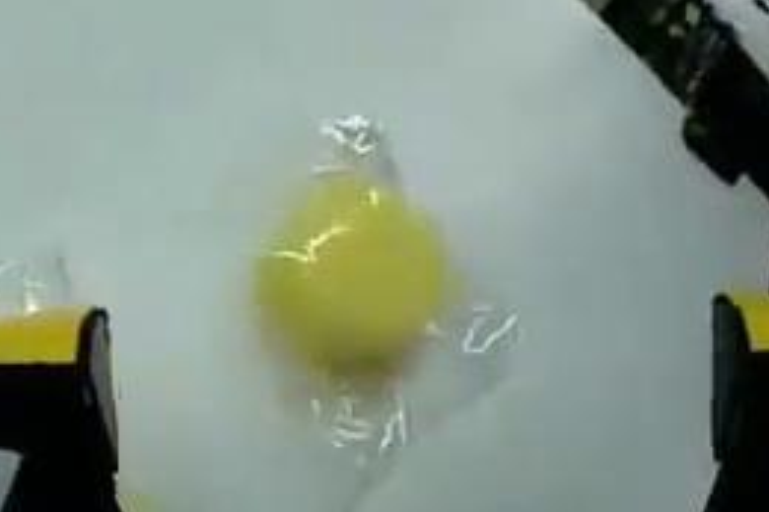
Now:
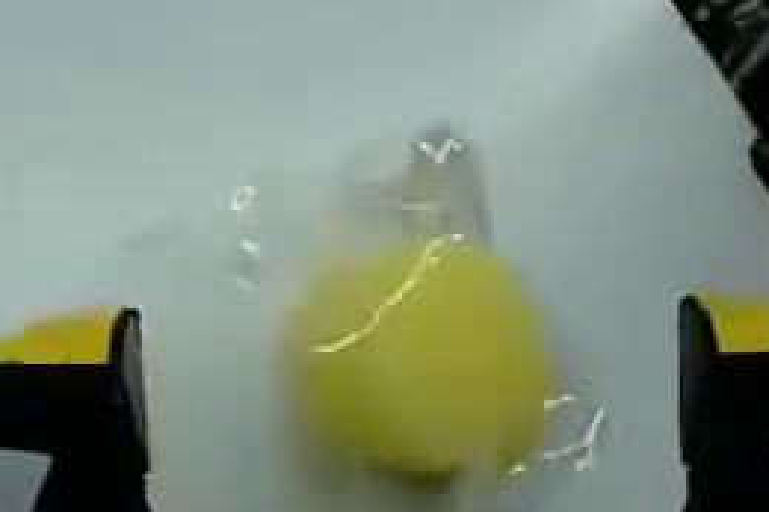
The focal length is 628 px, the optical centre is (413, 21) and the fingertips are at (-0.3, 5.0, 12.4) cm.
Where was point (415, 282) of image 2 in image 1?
[338, 228]
